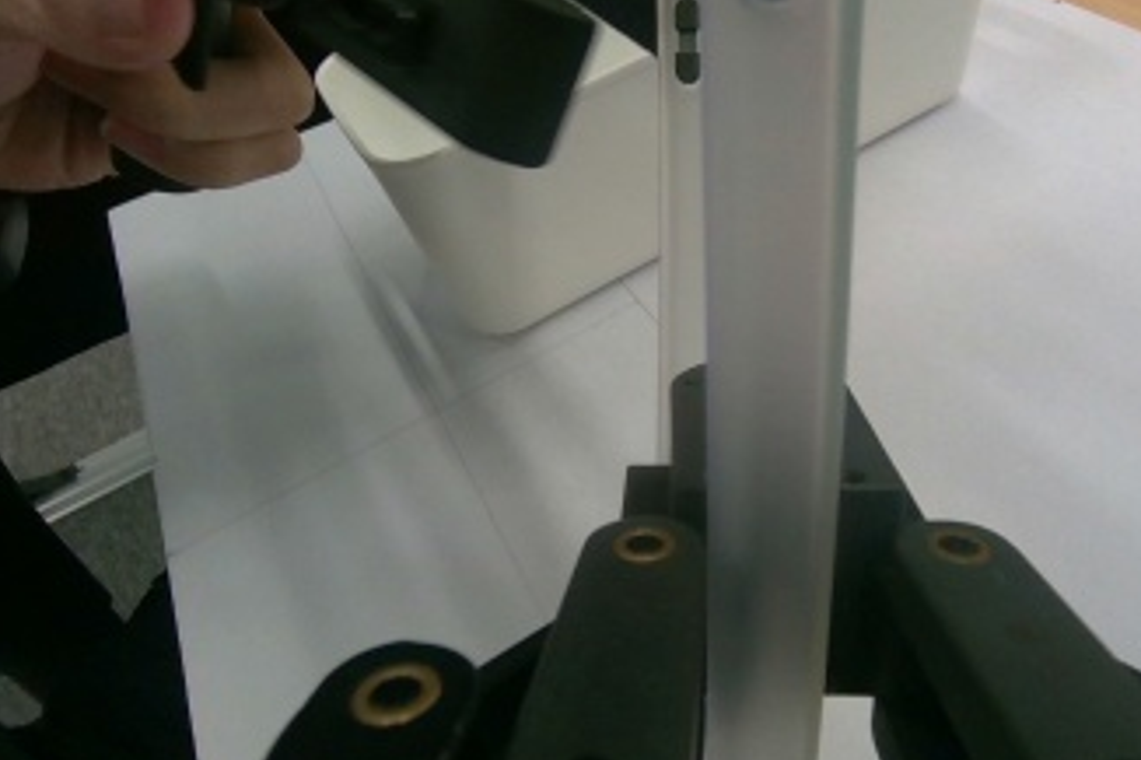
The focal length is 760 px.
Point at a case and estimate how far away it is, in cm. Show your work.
Position in the image: (778, 281)
Endpoints: (705, 388), (845, 388)
Apparent span = 845 - 705 = 140 px
Actual span ≈ 1.3 cm
Depth = focal length · actual span / apparent span = 760 · 1.3 / 140 = 7.1 cm
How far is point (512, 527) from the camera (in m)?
0.260
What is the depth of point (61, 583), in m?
0.415
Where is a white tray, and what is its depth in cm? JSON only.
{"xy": [537, 215], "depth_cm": 27.5}
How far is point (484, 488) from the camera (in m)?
0.272
